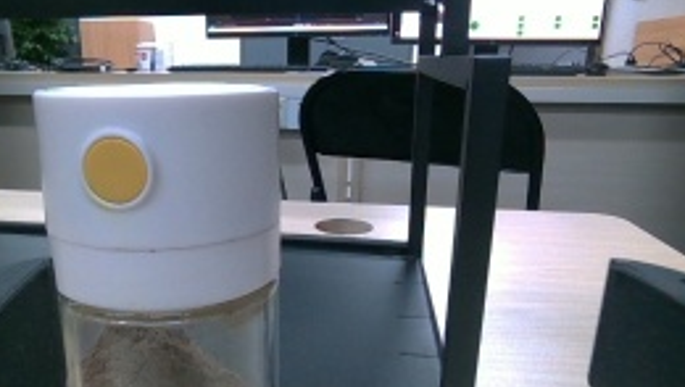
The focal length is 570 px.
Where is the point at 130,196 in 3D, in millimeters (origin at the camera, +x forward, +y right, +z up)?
(138, -53, -1)

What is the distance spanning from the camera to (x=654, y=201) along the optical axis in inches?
65.49

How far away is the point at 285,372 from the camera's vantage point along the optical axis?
0.27m

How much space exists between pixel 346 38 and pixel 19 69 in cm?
111.2

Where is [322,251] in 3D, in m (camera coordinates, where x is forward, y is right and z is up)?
(0.463, -0.017, -0.047)

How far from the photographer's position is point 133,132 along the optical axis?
135 millimetres

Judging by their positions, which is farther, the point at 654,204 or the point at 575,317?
the point at 654,204

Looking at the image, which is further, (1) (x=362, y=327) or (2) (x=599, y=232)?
(2) (x=599, y=232)

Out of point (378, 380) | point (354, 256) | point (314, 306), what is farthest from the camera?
point (354, 256)

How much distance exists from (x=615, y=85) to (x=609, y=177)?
245 mm

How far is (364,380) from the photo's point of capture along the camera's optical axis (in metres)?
0.27

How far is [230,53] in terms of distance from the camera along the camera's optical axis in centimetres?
216.3

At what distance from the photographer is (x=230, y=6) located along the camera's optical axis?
339 mm

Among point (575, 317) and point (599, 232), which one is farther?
point (599, 232)

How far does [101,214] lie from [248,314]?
0.169 ft

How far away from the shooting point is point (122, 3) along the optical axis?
0.34 m

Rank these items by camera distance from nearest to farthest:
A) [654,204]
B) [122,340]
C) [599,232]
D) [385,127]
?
[122,340] < [599,232] < [385,127] < [654,204]

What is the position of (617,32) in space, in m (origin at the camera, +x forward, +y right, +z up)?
(4.298, 1.875, 1.095)

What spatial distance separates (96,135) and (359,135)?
1.04m

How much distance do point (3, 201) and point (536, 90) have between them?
4.389 feet

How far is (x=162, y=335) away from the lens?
0.15 meters

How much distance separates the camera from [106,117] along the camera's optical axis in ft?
0.44

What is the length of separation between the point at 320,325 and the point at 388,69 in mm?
856
